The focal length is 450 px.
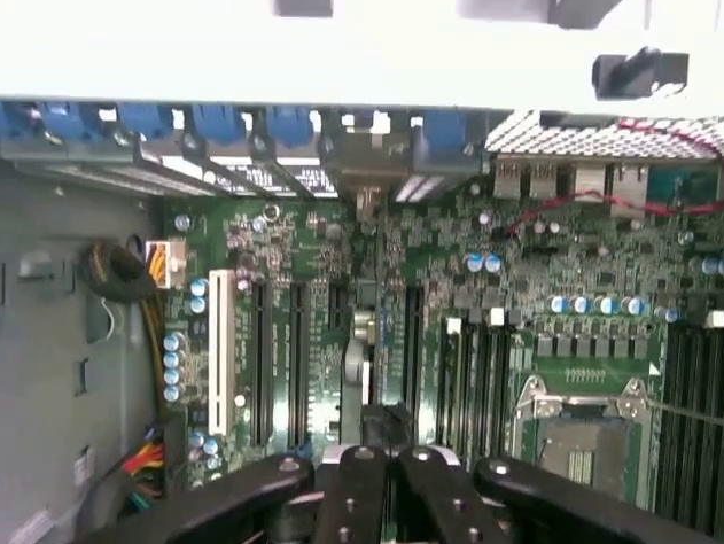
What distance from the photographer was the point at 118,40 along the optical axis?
0.296 feet

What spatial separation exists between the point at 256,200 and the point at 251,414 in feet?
0.382

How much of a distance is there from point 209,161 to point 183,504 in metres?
0.099

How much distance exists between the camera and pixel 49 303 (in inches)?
6.66

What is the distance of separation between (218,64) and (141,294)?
0.136 m

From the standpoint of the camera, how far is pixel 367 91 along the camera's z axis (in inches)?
3.57

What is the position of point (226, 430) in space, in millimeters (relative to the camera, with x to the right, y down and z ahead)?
(-71, 84, 237)

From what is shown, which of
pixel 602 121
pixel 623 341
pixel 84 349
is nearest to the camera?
pixel 602 121

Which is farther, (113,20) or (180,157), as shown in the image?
(180,157)

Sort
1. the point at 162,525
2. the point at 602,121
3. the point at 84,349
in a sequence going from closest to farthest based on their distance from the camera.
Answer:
the point at 162,525 < the point at 602,121 < the point at 84,349

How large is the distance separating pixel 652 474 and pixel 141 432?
0.920 ft

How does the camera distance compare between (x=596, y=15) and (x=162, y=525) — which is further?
(x=596, y=15)

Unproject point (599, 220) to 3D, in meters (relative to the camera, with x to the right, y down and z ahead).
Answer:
(0.127, -0.027, 0.241)

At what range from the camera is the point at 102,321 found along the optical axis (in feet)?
0.653

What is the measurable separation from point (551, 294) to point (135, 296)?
206 millimetres

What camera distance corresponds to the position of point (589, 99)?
0.300ft

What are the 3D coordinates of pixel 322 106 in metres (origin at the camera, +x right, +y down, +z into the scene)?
(-0.008, -0.034, 0.093)

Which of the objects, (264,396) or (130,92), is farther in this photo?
(264,396)

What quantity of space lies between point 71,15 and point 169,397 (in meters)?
0.197

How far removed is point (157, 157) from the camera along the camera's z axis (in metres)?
0.139

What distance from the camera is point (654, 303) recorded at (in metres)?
0.243

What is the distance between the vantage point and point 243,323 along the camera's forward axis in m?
0.245

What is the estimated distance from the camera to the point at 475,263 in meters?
0.236
